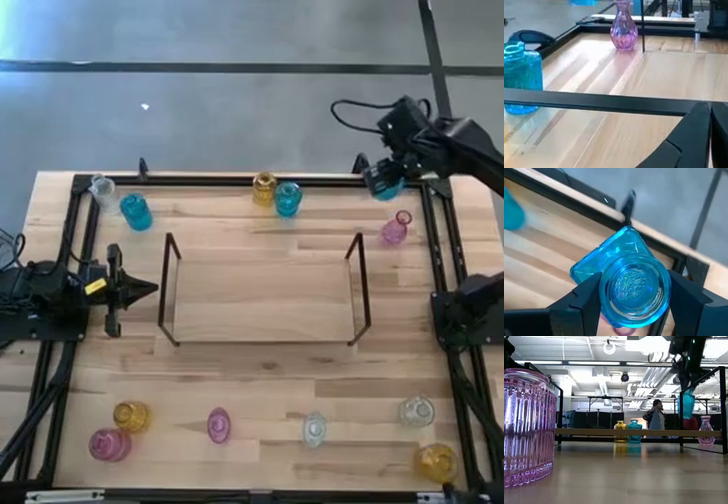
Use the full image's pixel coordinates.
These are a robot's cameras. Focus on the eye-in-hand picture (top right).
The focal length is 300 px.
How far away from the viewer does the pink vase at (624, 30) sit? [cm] About 66.6 cm.
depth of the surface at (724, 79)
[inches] About 20.3 in.
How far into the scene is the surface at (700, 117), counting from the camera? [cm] About 8.6 cm.
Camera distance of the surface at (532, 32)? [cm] About 69.1 cm.
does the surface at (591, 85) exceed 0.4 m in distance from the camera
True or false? True.
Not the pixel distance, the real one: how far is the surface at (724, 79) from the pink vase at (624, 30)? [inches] About 10.1 in.
